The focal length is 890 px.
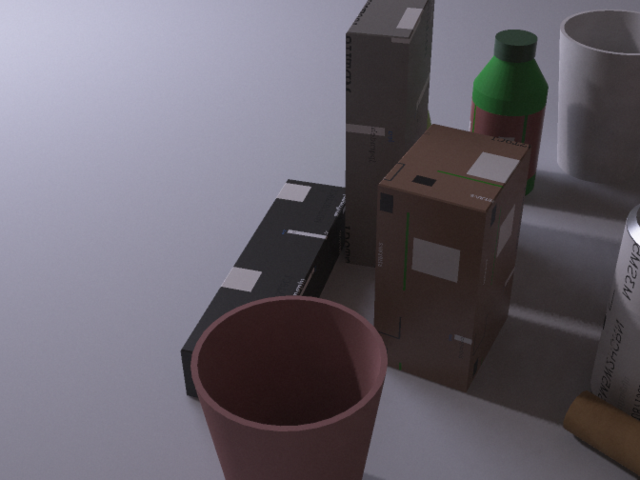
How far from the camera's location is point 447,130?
0.52m

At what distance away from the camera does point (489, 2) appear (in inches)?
40.92

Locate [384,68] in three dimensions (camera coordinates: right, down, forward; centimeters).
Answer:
(3.9, -10.4, 53.7)

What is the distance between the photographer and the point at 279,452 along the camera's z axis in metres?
0.38

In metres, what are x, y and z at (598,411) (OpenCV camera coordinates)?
(0.149, 0.092, 0.478)

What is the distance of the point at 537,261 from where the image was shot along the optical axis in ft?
2.06

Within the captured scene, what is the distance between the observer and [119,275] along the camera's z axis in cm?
62.2

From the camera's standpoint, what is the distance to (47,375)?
0.54m

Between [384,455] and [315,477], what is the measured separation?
0.327 feet

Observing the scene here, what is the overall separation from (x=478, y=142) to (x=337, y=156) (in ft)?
0.84

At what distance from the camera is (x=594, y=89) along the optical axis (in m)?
0.66

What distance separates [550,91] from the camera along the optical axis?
846 millimetres

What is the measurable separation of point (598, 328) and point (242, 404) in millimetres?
248

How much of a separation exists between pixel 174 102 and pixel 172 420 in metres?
0.41

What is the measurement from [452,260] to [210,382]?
146 mm

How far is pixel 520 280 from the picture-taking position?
2.006 feet

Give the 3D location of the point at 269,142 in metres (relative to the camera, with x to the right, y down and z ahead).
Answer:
(-0.044, -0.085, 0.775)

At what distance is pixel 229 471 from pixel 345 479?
0.05 meters
